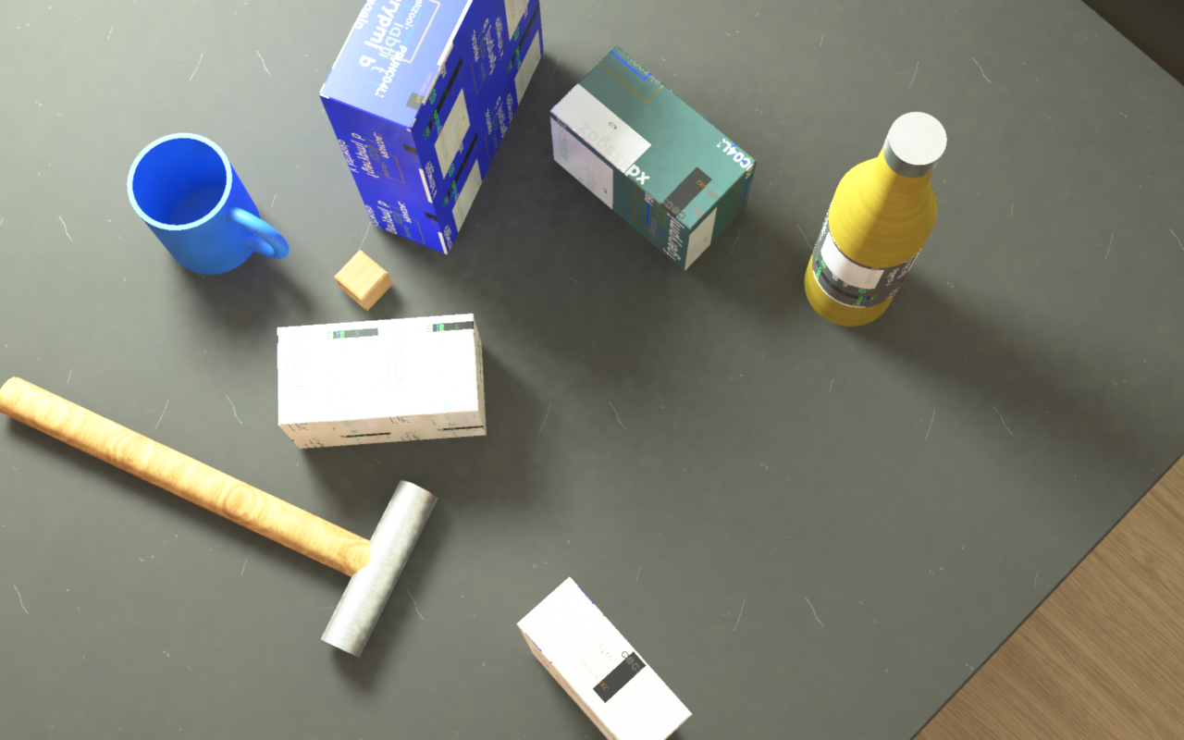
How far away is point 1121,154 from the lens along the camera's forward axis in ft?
3.35

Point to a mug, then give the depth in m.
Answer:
(191,192), 1.018 m

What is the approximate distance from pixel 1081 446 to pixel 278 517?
51.7 cm

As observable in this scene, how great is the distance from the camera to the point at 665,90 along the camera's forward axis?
0.95 meters

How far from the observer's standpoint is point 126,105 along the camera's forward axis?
1.04m

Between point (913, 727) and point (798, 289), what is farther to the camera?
point (798, 289)

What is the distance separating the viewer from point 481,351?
98.5 centimetres

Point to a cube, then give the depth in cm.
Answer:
(363, 280), 97.7 cm

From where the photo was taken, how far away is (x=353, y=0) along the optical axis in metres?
1.06

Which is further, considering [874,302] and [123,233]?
[123,233]

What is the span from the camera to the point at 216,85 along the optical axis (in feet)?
3.43

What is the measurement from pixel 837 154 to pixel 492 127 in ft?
0.78

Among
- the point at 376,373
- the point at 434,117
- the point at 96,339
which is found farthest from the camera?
the point at 96,339

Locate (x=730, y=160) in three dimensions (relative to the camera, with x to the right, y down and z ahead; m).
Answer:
(0.087, -0.132, 0.940)

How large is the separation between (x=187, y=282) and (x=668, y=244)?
0.33 meters

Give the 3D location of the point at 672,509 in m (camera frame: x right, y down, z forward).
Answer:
(0.052, 0.090, 0.958)

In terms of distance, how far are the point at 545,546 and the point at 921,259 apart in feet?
1.04

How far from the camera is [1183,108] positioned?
1031 millimetres

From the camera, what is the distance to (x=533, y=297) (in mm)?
999
